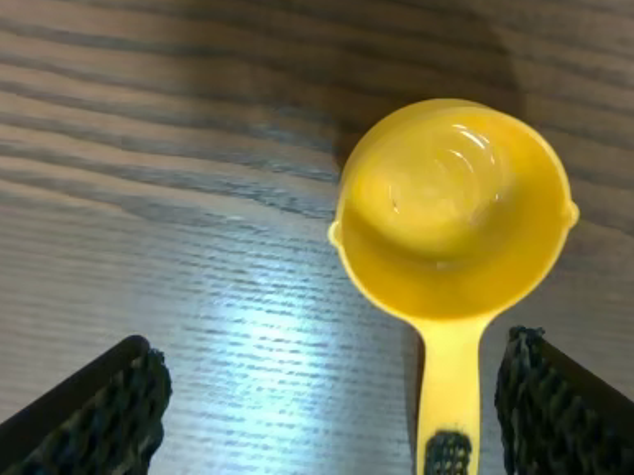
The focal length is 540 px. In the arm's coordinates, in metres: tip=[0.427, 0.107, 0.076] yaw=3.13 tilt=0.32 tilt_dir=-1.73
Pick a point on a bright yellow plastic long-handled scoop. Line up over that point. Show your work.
Bright yellow plastic long-handled scoop: pixel (457, 212)
Going straight down, the gripper lands at: (320, 247)
Offset right in the picture ≈ 0.044 m
Offset up in the picture ≈ 0.013 m
Picture right, in the arm's axes = (cos(yaw), sin(yaw)) = (cos(3.13), sin(3.13)) = (-1.000, 0.012)
Picture up, in the arm's axes = (-sin(yaw), cos(yaw)) = (-0.012, -1.000)
Move = offset right × picture right + offset up × picture up = 0.044 × (-1.000, 0.012) + 0.013 × (-0.012, -1.000) = (-0.044, -0.012) m
Goal = tip + move = (0.427, 0.107) + (-0.044, -0.012) = (0.383, 0.095) m
Length of the move = √((-0.044)² + (-0.012)²) = 0.046 m
Lined up already (within 0.02 m)? 0.046 ≥ 0.02, so no
